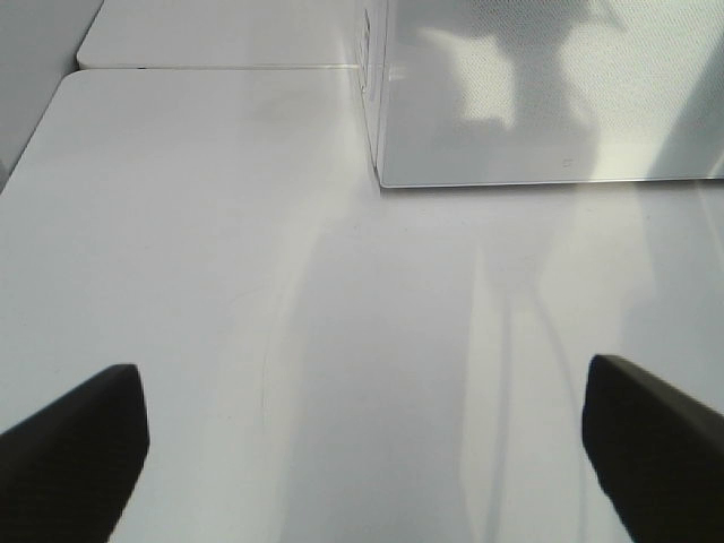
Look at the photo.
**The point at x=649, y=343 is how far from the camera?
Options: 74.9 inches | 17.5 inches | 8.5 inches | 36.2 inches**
17.5 inches

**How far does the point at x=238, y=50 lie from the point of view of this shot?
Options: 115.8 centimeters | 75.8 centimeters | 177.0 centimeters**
75.8 centimeters

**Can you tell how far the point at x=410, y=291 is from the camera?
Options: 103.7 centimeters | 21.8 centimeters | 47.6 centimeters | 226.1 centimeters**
47.6 centimeters

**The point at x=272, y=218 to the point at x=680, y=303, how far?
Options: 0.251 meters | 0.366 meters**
0.366 meters

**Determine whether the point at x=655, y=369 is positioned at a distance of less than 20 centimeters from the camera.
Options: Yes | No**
No

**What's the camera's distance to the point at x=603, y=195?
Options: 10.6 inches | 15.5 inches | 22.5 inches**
22.5 inches

